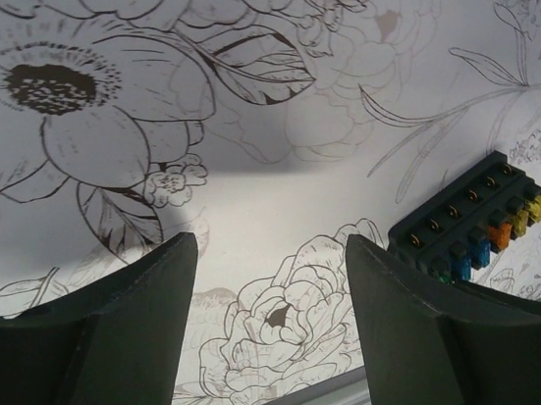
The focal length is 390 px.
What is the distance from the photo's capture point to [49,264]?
136 millimetres

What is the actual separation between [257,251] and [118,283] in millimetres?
94

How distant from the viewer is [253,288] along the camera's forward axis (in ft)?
0.630

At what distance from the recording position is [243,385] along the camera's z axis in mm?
225

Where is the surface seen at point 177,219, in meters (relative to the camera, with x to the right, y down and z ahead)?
(-0.037, 0.007, 0.153)

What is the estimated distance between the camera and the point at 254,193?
0.545 feet

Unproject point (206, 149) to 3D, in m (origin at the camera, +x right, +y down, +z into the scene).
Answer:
(-0.024, -0.020, 0.146)

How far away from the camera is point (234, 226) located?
169mm

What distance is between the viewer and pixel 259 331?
0.210 m

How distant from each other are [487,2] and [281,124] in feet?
0.403

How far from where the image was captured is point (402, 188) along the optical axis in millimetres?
214

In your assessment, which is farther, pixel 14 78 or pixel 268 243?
pixel 268 243

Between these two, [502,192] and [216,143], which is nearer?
[216,143]

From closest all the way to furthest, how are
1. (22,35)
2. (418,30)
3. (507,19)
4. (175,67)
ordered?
(22,35)
(175,67)
(418,30)
(507,19)

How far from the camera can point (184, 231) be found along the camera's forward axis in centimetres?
15.7

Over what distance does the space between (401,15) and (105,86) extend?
0.404 ft

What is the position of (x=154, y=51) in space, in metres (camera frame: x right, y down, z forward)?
(-0.037, -0.048, 0.121)

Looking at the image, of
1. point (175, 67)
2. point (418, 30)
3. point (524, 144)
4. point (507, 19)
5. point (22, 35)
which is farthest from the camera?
point (524, 144)

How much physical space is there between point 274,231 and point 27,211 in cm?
10.0

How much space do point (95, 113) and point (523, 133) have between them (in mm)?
260

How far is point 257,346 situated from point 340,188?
10.0 cm

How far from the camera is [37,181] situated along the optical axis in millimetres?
122

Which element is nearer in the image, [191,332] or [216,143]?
[216,143]
